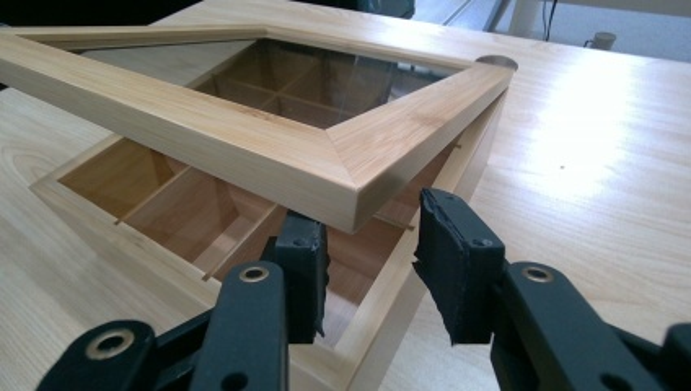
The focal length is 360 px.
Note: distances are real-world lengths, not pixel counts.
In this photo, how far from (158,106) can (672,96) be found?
1.502 ft

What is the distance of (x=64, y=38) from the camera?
197 millimetres

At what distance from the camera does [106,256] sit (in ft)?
0.868

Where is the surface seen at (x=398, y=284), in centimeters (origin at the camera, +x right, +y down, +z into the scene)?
(2.1, 3.5, 14.1)

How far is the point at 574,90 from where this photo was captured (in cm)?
37.1

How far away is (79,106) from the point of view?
5.28 inches

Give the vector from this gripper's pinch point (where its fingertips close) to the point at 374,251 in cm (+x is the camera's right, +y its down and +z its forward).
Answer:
(0.8, 2.6, 9.2)

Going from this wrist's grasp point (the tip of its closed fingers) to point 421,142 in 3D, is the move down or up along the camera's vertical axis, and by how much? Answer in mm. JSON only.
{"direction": "up", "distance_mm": 22}

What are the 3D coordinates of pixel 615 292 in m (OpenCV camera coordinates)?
(0.168, 0.060, 0.218)

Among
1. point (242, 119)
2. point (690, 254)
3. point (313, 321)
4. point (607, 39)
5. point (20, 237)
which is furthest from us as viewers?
point (607, 39)

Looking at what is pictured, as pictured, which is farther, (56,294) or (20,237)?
(20,237)

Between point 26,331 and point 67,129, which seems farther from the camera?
point 67,129

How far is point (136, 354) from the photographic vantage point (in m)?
0.051

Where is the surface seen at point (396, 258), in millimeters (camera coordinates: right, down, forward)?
(23, 28, 158)

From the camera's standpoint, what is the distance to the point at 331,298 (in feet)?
0.740

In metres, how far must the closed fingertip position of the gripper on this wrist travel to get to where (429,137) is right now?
0.031

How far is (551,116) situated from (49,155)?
507mm

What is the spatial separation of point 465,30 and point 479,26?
5.935ft

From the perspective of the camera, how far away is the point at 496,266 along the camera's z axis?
0.232 ft

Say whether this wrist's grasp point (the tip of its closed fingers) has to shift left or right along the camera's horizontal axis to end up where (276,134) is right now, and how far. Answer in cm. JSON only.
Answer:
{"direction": "left", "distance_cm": 2.7}

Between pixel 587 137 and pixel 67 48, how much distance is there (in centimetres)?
39.4

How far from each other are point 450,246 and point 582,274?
0.673ft

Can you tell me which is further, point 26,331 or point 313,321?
point 26,331

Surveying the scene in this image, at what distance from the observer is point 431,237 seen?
87 millimetres

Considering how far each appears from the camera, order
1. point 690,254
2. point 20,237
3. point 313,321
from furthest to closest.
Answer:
point 20,237, point 690,254, point 313,321

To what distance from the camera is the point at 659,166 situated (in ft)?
0.939
